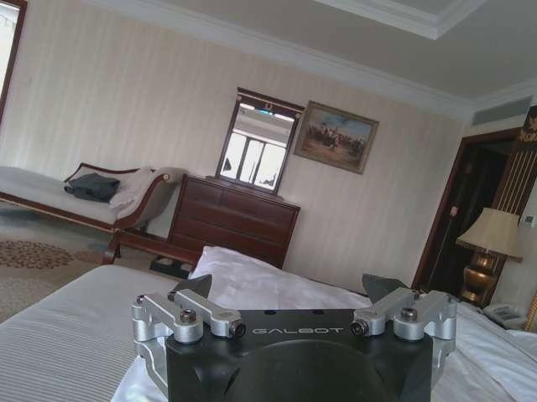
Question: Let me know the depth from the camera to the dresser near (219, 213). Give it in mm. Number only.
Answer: 3173

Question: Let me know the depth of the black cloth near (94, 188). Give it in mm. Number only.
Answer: 2998

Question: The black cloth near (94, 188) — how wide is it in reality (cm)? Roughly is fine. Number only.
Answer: 26

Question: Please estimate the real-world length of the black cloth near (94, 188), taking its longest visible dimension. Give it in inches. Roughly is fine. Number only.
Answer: 17

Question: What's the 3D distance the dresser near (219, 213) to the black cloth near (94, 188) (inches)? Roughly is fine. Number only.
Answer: 45

